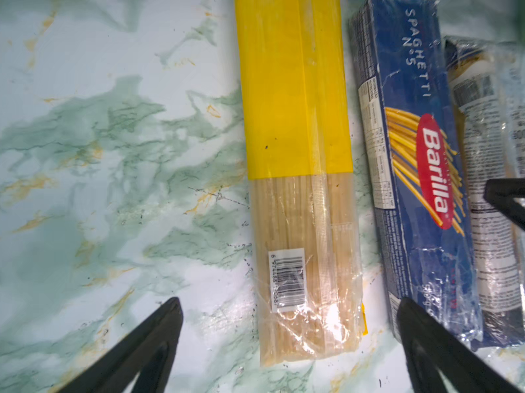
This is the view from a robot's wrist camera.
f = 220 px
**Question:** Is this statement true or false: the yellow pack located at 296,102 is not to the right of the blue pack located at 413,170?
**Answer:** true

**Question:** To centre the blue pack located at 413,170 in the next shot, should the wrist yaw left or right?
**Answer:** right

**Question:** Reading the picture upward from its lower edge, which comes last, the blue pack located at 413,170 or the yellow pack located at 296,102?
**Answer:** the yellow pack

